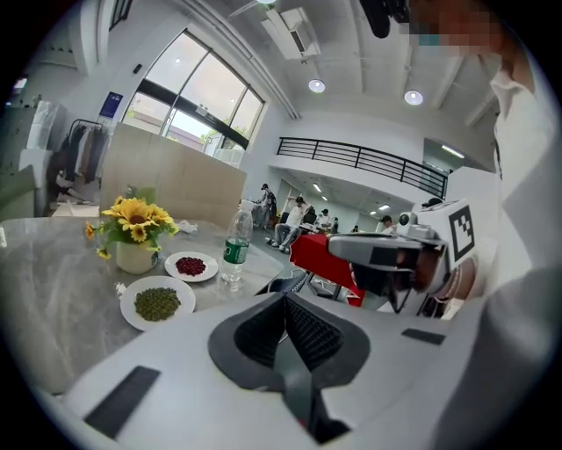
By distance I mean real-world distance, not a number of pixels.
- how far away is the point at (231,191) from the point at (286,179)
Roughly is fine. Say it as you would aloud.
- sixteen feet
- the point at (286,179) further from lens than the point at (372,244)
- yes
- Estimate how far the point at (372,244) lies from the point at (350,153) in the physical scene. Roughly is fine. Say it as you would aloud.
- fifteen feet
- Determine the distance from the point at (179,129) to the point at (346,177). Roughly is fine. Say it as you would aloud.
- sixteen feet
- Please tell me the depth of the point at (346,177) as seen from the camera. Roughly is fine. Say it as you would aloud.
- twelve feet
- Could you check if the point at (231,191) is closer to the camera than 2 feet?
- no
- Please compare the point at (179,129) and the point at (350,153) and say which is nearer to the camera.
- the point at (179,129)
